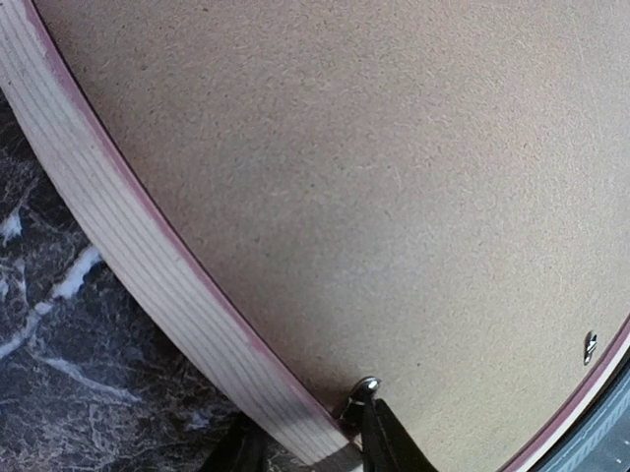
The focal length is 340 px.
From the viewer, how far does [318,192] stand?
0.265ft

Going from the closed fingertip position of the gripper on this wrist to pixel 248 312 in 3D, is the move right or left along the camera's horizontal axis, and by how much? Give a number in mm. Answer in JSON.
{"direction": "left", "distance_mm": 17}

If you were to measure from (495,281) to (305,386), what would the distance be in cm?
6.9

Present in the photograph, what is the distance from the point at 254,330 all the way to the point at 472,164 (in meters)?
0.077

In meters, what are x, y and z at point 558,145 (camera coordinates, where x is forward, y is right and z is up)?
(0.096, 0.092, 0.034)

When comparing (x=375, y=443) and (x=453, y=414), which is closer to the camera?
(x=375, y=443)

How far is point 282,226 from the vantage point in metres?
0.081

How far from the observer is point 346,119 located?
7.9cm

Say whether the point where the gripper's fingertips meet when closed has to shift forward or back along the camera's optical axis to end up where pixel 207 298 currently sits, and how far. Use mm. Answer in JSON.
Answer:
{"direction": "back", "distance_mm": 23}

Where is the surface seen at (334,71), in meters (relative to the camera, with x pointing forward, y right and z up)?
(0.076, 0.007, 0.041)

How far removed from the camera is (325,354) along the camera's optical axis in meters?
0.089

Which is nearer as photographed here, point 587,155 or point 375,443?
point 375,443

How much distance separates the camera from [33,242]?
7.3 cm

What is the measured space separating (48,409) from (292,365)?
8.6cm

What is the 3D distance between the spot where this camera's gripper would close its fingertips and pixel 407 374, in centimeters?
3.1

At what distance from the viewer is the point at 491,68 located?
0.085 metres

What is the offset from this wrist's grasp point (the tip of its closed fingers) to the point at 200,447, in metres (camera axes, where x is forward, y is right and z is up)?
(0.002, -0.038, -0.017)

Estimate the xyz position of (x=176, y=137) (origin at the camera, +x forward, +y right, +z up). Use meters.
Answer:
(0.072, -0.030, 0.023)

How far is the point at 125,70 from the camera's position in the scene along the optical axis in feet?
0.216

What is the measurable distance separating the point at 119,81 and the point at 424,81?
0.256 feet

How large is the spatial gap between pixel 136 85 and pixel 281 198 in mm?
45

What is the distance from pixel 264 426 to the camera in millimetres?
79

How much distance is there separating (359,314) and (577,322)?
11.3 centimetres

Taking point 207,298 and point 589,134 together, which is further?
point 589,134

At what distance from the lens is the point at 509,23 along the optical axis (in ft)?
0.272
